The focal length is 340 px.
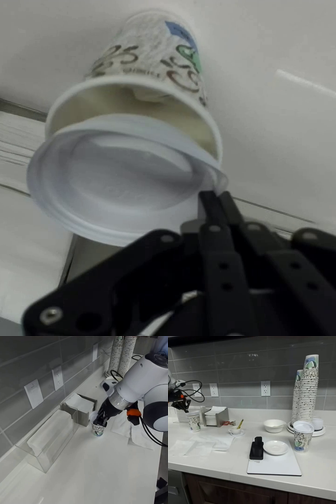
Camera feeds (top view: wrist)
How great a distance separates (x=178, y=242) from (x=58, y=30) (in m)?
0.20

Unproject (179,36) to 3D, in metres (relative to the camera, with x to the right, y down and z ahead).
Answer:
(0.007, -0.081, 0.211)

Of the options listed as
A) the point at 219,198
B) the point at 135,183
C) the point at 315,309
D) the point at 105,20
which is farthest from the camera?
the point at 105,20

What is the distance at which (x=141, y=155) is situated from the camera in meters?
0.18

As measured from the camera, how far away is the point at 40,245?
264 mm

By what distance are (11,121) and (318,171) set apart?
27.2cm

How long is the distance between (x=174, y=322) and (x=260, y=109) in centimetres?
22.3

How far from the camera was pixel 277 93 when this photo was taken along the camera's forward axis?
0.27 meters

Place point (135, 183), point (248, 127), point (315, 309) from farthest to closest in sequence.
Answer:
1. point (248, 127)
2. point (135, 183)
3. point (315, 309)

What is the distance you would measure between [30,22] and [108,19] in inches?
2.33

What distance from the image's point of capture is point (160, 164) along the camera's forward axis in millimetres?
180

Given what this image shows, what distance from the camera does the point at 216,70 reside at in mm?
259

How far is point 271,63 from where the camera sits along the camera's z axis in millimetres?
252

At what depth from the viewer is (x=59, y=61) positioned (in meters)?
0.27

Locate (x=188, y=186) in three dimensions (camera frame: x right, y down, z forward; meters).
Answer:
(0.011, 0.010, 0.189)

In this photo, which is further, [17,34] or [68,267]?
[68,267]

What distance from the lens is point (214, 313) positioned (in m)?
0.08

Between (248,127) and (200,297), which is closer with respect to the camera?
(200,297)

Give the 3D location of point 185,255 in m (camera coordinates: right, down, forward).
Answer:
(0.006, 0.031, 0.122)

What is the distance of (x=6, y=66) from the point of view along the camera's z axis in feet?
0.90

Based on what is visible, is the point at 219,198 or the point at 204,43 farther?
the point at 204,43

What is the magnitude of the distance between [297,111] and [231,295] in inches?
8.79

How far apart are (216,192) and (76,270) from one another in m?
0.18
